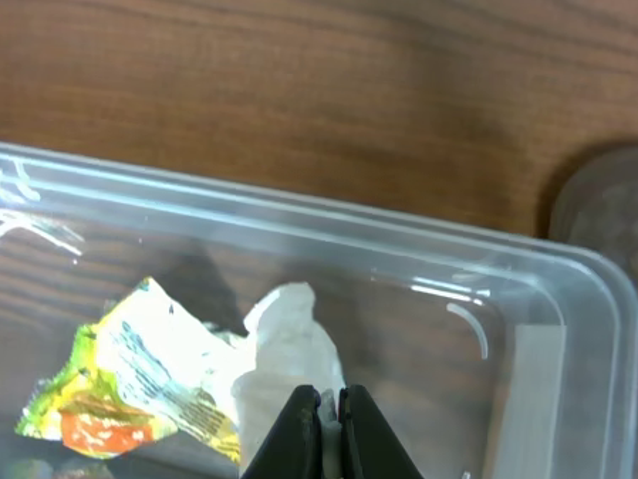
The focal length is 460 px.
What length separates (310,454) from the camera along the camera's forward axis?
69 mm

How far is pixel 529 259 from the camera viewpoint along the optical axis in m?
0.142

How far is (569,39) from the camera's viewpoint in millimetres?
254

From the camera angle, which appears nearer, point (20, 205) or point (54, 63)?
point (20, 205)

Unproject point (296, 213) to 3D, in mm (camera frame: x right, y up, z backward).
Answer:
(-7, 8, -151)

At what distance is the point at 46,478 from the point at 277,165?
0.659ft

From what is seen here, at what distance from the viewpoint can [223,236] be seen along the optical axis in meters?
0.247

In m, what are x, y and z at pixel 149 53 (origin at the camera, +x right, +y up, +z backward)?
(-0.102, 0.112, -0.281)

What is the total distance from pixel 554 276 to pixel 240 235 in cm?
15.4

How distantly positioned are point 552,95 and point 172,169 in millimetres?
214

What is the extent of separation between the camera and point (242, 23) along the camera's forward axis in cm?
27.9

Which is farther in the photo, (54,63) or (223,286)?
(54,63)

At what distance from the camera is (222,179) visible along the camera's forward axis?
0.851 feet

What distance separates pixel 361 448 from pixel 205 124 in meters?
0.234

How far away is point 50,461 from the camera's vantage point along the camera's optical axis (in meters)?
0.235

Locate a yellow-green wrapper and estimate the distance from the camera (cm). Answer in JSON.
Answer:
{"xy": [135, 380], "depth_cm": 20.1}

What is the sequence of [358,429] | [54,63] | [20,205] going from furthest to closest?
1. [54,63]
2. [20,205]
3. [358,429]

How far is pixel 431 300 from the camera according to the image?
23.2 centimetres

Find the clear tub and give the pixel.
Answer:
(297, 222)
